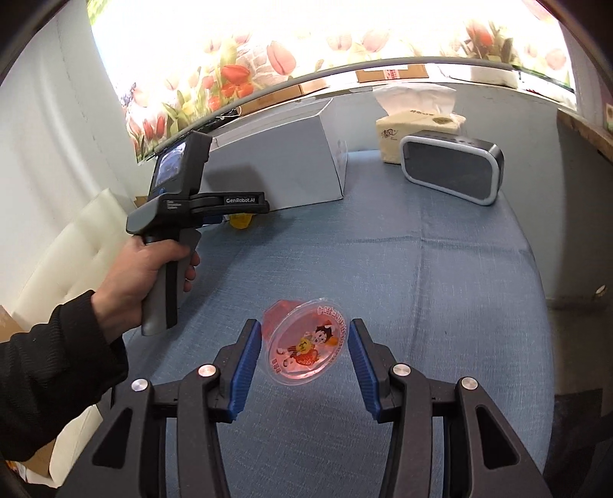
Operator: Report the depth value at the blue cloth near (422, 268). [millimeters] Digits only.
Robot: 189
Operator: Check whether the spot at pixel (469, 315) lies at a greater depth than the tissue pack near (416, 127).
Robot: No.
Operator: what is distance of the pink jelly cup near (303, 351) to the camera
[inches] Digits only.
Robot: 4.4
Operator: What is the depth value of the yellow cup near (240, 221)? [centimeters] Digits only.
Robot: 32.5
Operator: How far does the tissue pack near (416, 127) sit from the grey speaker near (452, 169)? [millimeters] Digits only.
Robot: 97
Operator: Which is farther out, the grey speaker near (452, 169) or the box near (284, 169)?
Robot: box
